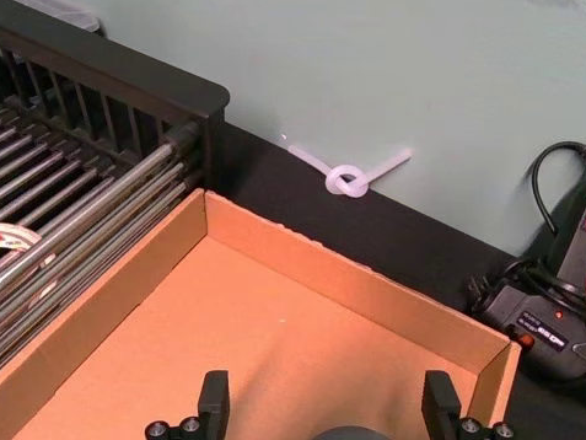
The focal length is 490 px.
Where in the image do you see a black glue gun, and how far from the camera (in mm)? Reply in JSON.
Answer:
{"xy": [571, 294], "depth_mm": 239}

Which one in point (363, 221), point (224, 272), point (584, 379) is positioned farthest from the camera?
point (363, 221)

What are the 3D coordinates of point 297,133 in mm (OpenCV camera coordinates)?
(4, -66, 376)

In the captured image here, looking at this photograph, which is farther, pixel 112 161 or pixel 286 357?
pixel 112 161

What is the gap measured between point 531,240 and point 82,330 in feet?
0.90

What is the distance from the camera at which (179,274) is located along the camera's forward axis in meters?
0.30

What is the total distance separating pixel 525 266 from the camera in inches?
10.36

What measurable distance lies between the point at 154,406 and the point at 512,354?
0.593 feet

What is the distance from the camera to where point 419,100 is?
0.30m

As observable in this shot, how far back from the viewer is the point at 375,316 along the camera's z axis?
11.04 inches

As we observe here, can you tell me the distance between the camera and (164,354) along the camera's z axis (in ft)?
0.86

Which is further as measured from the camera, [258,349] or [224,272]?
[224,272]

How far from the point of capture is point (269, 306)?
28.8 centimetres

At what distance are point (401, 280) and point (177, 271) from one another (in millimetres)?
141

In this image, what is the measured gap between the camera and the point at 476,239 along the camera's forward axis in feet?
1.11

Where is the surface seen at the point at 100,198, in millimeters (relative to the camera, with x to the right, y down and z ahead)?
(-90, -10, 231)

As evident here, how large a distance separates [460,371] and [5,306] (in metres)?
0.23

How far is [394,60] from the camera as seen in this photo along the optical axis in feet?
0.96
